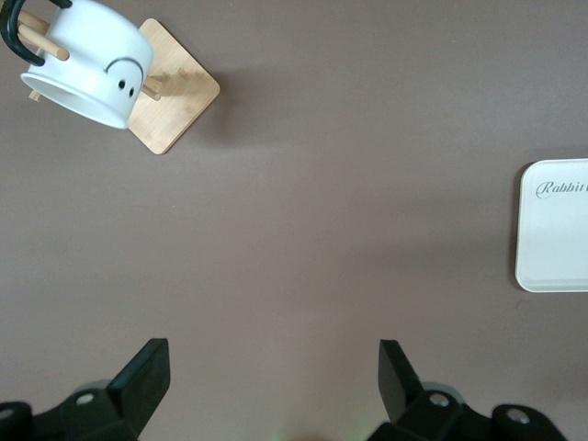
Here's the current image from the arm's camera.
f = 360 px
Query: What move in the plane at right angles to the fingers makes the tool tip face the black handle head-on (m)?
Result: Left by 0.211 meters and up by 0.188 meters.
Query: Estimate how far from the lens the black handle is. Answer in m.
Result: About 0.293 meters.
